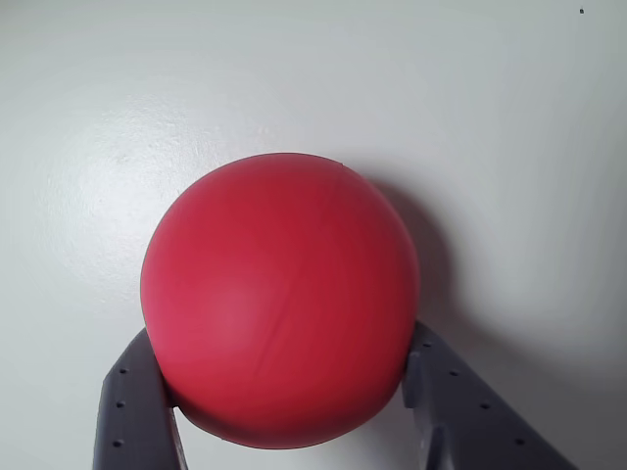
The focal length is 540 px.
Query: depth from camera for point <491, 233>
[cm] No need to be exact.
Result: 14 cm
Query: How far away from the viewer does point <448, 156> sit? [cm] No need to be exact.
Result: 14 cm
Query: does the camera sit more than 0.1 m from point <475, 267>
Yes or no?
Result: yes
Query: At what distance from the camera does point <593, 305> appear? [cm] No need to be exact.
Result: 14 cm
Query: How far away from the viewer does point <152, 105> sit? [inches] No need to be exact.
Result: 5 in
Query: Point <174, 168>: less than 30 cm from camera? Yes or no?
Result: yes
